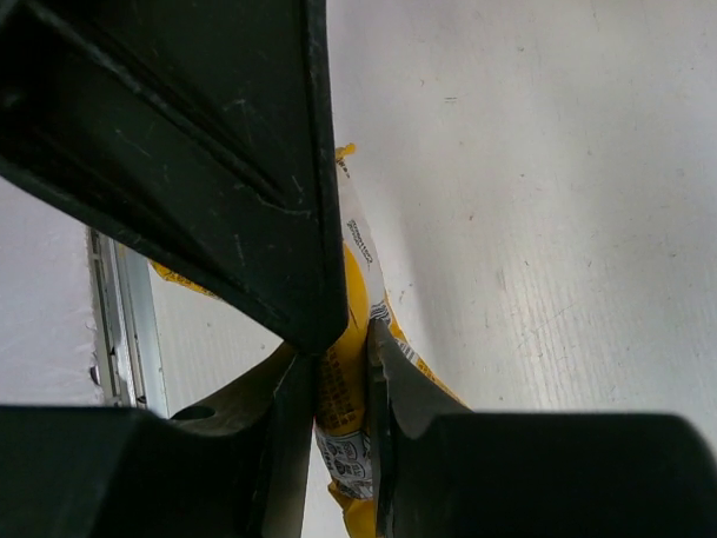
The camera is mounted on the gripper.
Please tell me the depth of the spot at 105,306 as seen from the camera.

30.2cm

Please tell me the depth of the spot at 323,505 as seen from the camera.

25.4cm

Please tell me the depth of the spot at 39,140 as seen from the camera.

7.6cm

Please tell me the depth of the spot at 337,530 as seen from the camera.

25.1cm

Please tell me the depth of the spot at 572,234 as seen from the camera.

23.5cm

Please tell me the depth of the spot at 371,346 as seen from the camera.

11.8cm

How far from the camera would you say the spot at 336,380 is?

12.1cm

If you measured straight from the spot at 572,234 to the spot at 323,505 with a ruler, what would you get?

19.9cm

